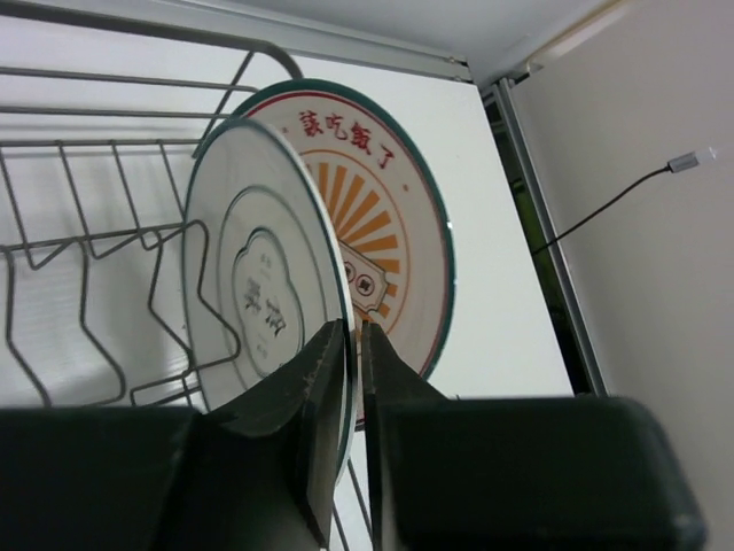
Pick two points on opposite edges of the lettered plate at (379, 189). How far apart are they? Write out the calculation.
Actual size: about 15.1 cm
Opposite edges: (293, 81), (447, 332)
Size in pixels = sqrt((447 - 293)^2 + (332 - 81)^2) = 294 px
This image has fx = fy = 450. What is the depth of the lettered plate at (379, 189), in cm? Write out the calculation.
Distance from the camera = focal length * actual size / size in pixels = 450 * 15.1 / 294 = 23.1 cm
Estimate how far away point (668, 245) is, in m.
0.695
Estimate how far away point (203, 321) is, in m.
0.272
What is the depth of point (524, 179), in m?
0.831
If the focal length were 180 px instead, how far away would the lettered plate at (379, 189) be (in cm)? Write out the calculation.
Distance from the camera = focal length * actual size / size in pixels = 180 * 15.1 / 294 = 9.2 cm
